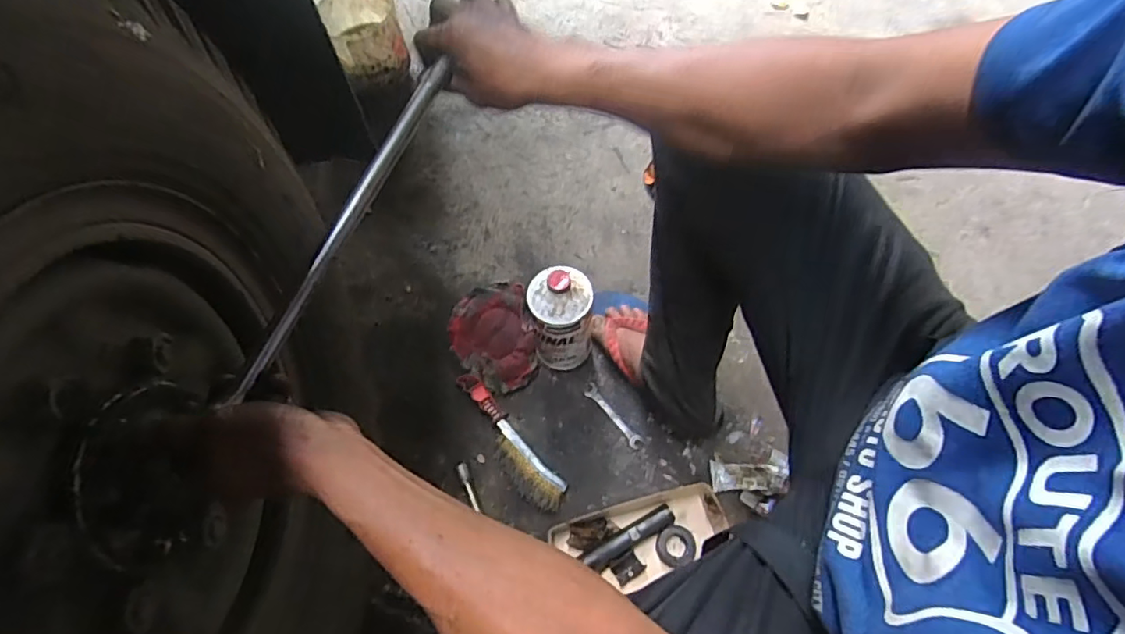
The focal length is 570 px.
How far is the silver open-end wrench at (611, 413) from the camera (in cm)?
85.5
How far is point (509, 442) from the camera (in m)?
0.821
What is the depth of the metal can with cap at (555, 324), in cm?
81.0
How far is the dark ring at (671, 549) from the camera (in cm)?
75.9
